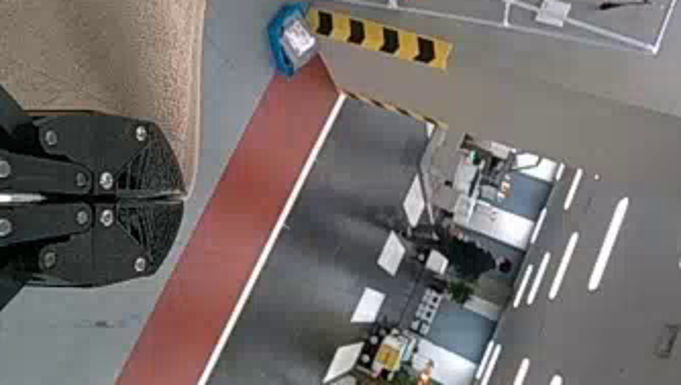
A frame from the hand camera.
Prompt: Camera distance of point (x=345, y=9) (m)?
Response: 2.283 m or so.

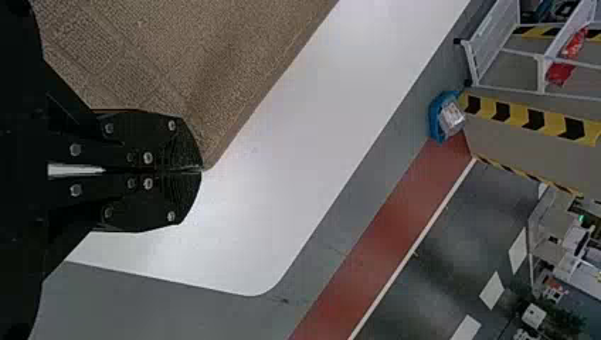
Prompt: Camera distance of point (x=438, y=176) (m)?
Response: 2.481 m or so.

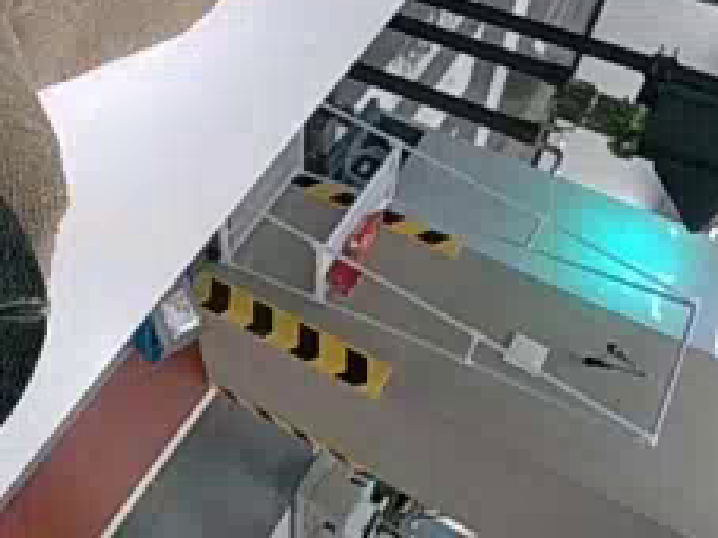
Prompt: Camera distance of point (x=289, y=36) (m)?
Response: 0.629 m or so.

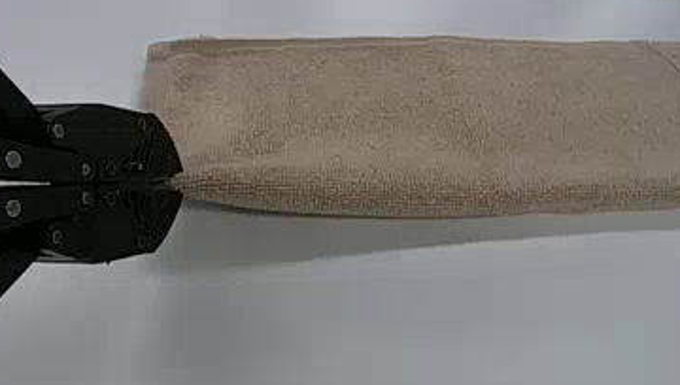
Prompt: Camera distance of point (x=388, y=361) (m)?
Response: 0.232 m or so.

